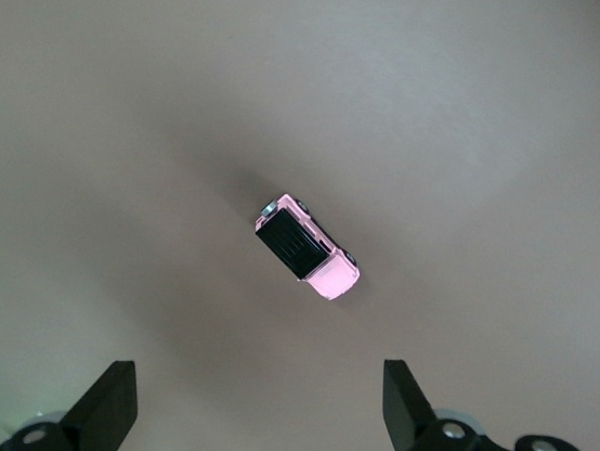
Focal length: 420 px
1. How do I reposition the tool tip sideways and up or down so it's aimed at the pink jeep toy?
Move the gripper 1.0 centimetres right and 2.1 centimetres up.
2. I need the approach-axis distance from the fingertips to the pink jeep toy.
27.0 centimetres forward.
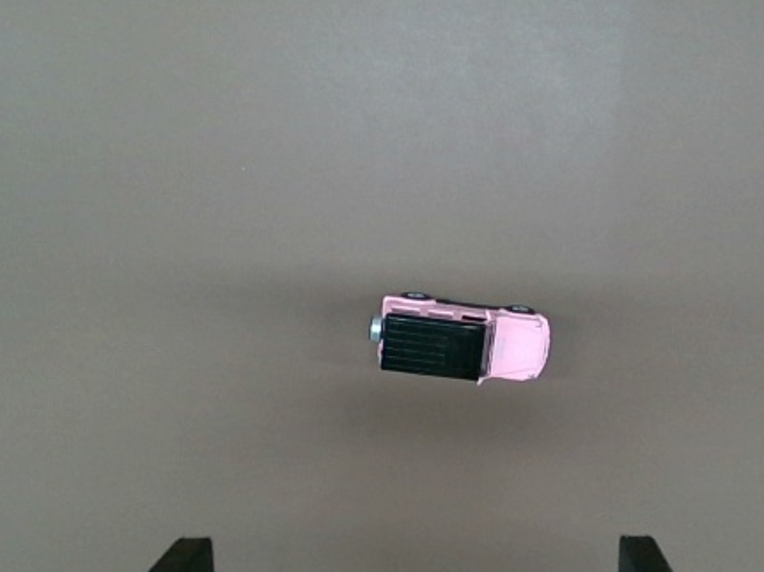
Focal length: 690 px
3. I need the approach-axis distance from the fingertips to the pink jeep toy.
31.9 centimetres forward.
